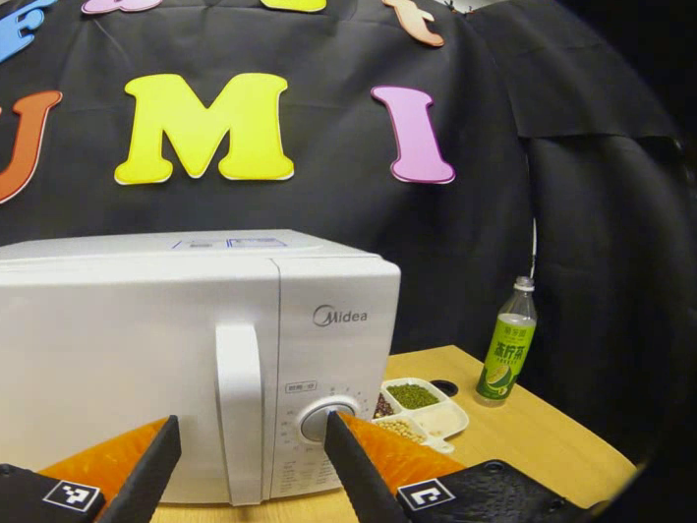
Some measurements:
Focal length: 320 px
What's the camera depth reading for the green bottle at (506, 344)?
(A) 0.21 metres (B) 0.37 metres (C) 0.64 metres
B
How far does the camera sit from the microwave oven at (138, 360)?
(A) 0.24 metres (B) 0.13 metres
B
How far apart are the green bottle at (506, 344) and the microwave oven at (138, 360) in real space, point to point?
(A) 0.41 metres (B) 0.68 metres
A
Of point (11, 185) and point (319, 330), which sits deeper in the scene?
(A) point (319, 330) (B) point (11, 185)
B
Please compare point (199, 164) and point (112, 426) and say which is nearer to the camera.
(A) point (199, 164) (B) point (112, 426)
B
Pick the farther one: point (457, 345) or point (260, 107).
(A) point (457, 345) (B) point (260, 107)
A
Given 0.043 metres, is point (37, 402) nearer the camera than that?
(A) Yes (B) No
B
